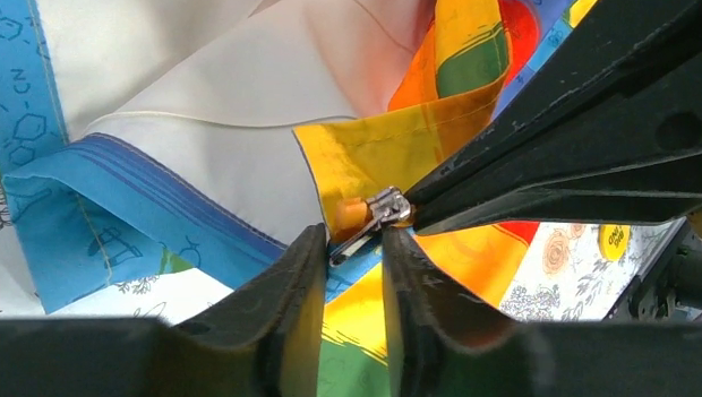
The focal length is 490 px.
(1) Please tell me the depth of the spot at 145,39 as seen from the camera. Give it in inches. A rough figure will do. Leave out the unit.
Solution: 7
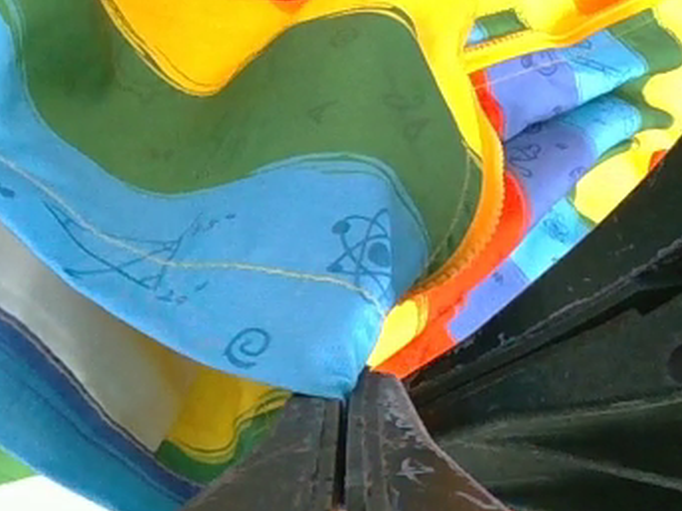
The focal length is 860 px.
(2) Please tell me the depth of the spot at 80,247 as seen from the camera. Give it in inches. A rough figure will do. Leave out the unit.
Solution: 7
